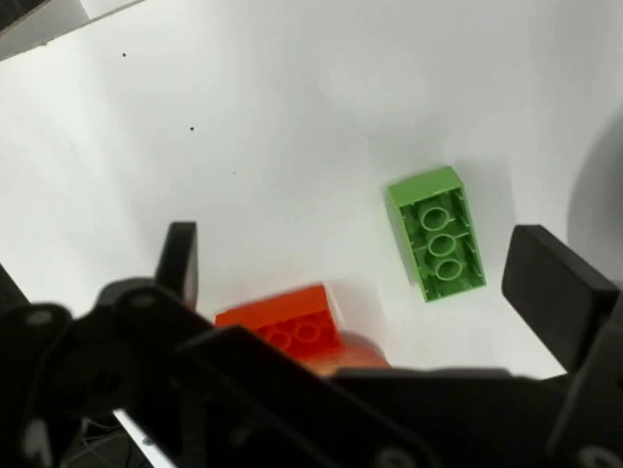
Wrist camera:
1. Sorting the red block at (290, 319) and the green block at (425, 198) by pixel row counted from the top, smallest first, which ends up first in the list: the red block at (290, 319) or the green block at (425, 198)?
[1] the red block
[2] the green block
2
2. Reading the scene left to right like a line of text, which comes first, the green block at (425, 198) or the red block at (290, 319)?
[1] the green block
[2] the red block
2
3. When the green block at (425, 198) and the red block at (290, 319) are slid together sideways, which edge of the red block at (290, 319) makes contact, left or right?
[1] left
[2] right
2
